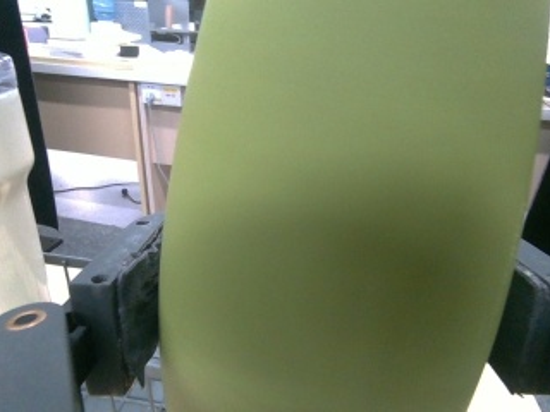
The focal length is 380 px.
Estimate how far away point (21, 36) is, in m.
1.181
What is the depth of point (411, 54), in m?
0.052
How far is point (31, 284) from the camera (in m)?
0.254
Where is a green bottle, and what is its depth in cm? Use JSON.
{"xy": [358, 206], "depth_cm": 5.5}
